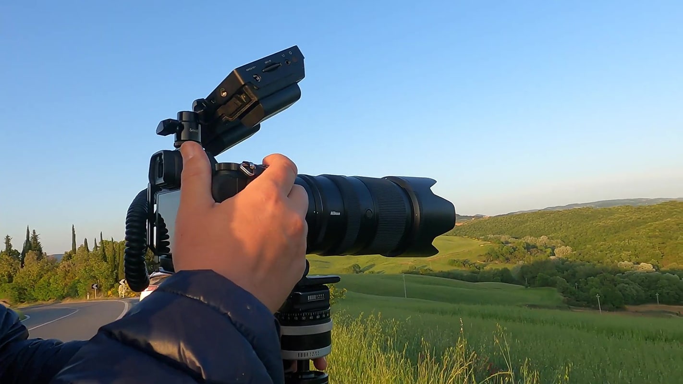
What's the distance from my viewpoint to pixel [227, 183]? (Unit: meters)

about 0.631 m

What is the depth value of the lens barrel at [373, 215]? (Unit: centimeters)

about 72.5 cm

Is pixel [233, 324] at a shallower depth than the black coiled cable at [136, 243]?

yes

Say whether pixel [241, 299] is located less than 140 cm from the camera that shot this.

yes

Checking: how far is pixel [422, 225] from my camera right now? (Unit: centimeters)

about 73.4 cm

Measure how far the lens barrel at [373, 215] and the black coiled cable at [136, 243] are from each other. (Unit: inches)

about 10.6 in

